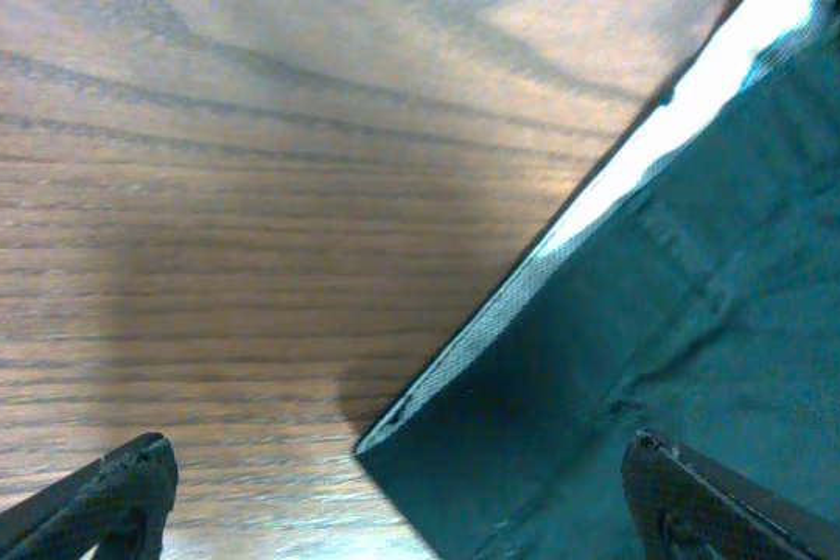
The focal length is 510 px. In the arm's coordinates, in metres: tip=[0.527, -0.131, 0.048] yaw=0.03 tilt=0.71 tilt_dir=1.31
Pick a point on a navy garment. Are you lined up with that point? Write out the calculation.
Navy garment: at (703, 332)
Spot straight below the gripper: (353, 435)
Gap right in the picture ~ 0.122 m
Gap up in the picture ~ 0.034 m
Picture right, in the arm's axes = (cos(yaw), sin(yaw)) = (cos(0.03), sin(0.03)) = (1.000, 0.030)
Picture up, in the arm's axes = (-sin(yaw), cos(yaw)) = (-0.030, 1.000)
Move = gap right * picture right + gap up * picture up = 0.122 * (1.000, 0.030) + 0.034 * (-0.030, 1.000) = (0.121, 0.038) m
Goal = tip + move = (0.527, -0.131) + (0.121, 0.038) = (0.648, -0.093) m
Length of the move = sqrt(0.121**2 + 0.038**2) = 0.127 m
Lined up (within 0.02 m)? 0.127 >= 0.02, so no
